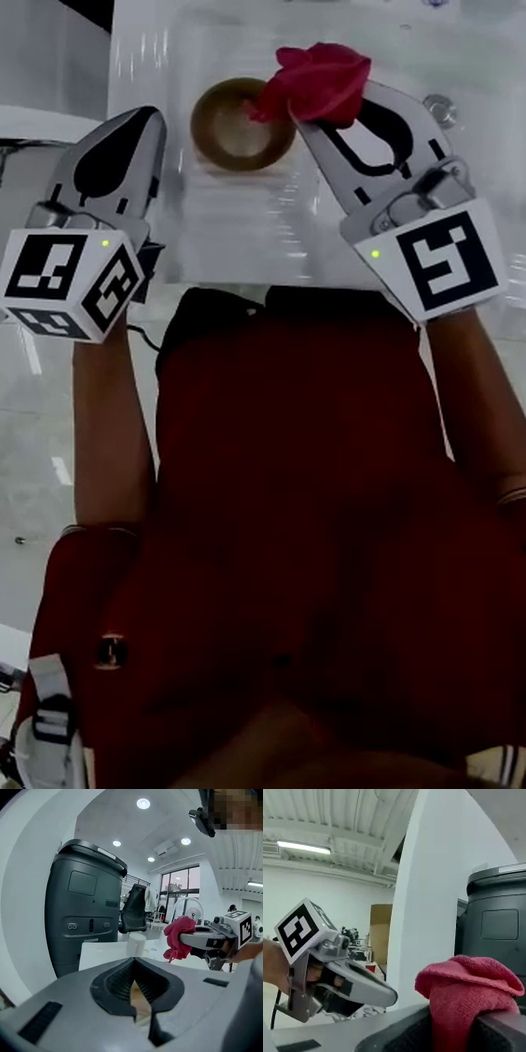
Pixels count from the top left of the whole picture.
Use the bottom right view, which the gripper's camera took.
Query: how far is the spot at pixel (489, 852) from the cloth @ (464, 1004) in real life
Result: 255.2 cm
Query: Say how much deeper the spot at pixel (392, 818) sits than the spot at pixel (489, 852).
Result: 36.2 cm
Query: how much behind the cloth @ (464, 1004) is the spot at pixel (358, 909)
Result: 411.5 cm
Query: Is the spot at pixel (431, 922) further away from the camera than the spot at pixel (361, 897)?
Result: Nope
